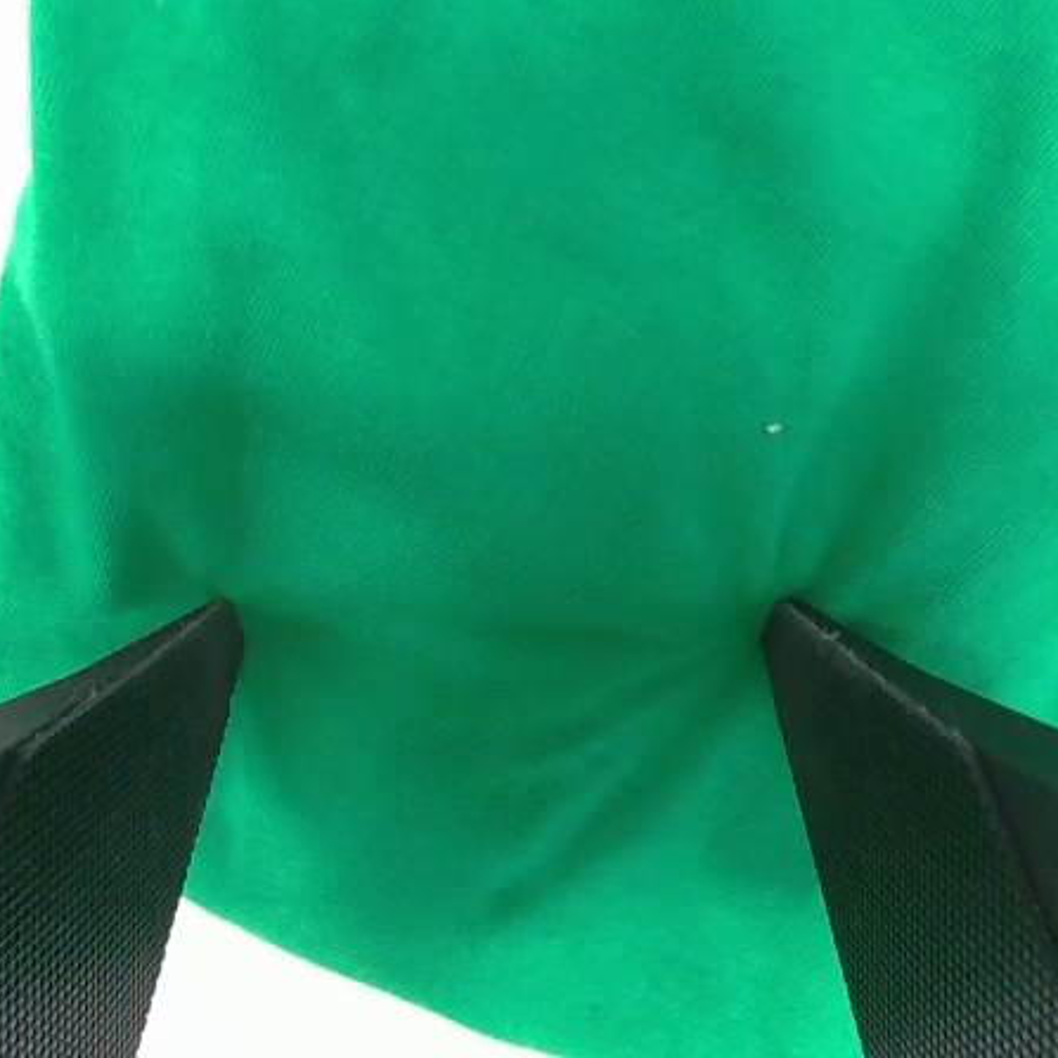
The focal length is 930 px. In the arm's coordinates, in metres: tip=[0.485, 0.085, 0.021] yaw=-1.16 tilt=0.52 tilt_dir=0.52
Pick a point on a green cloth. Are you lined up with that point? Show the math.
Green cloth: pixel (500, 306)
Going straight down, the gripper lands at: (501, 620)
Offset right in the image ≈ 0.000 m
Offset up in the image ≈ 0.050 m
Image right, in the arm's axes = (cos(yaw), sin(yaw)) = (cos(-1.16), sin(-1.16)) = (0.399, -0.917)
Image up, in the arm's axes = (-sin(yaw), cos(yaw)) = (0.917, 0.399)
Move = offset right · image right + offset up · image up = 0.000 · (0.399, -0.917) + 0.050 · (0.917, 0.399) = (0.046, 0.020) m
New position = tip + move = (0.485, 0.085) + (0.046, 0.020) = (0.531, 0.105) m
Length of the move = √(0.046² + 0.020²) = 0.050 m
Lined up (within 0.02 m)? 0.050 ≥ 0.02, so no
